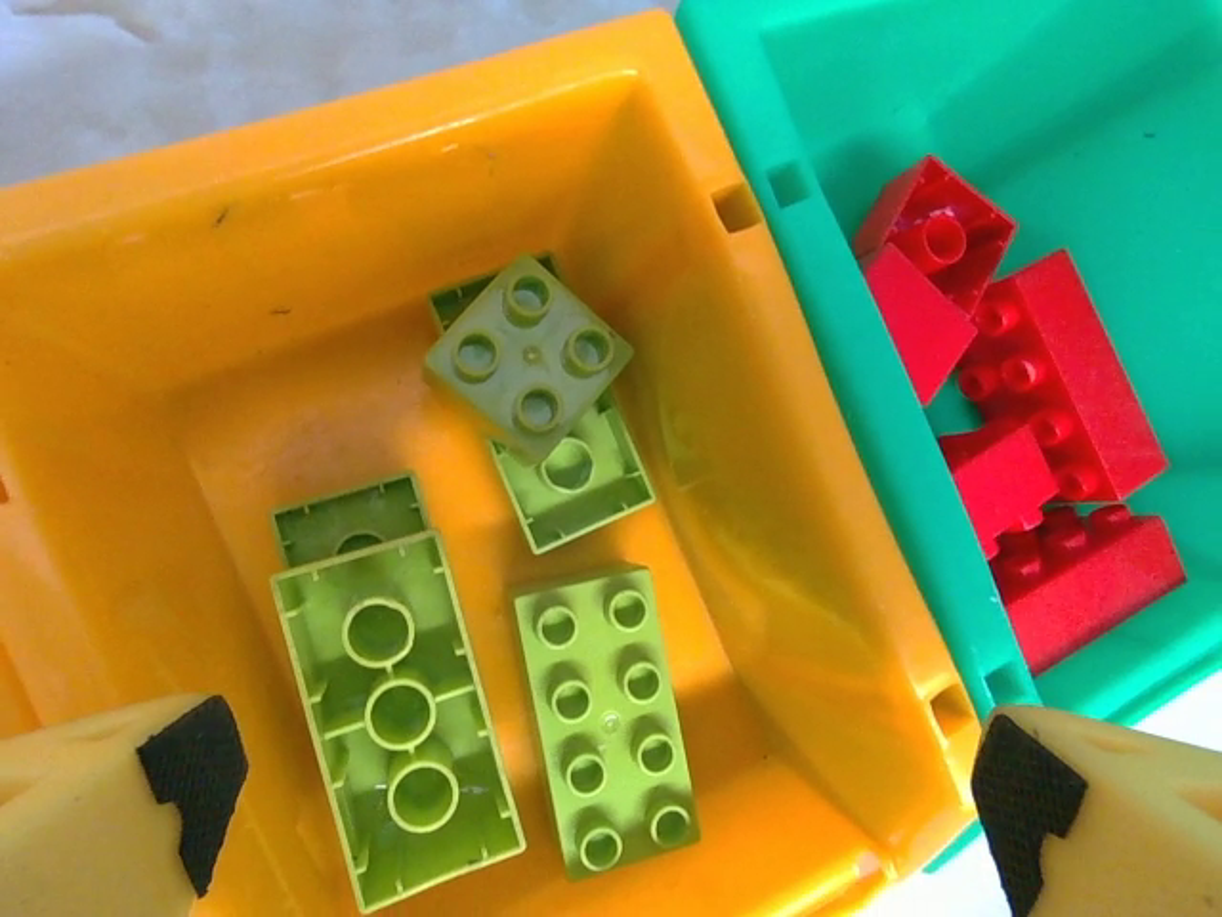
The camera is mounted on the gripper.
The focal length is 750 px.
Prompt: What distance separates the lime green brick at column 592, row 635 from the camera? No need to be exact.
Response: roughly 7 in

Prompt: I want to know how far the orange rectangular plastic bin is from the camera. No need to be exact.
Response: roughly 6 in

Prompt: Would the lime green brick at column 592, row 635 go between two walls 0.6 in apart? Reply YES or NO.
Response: NO

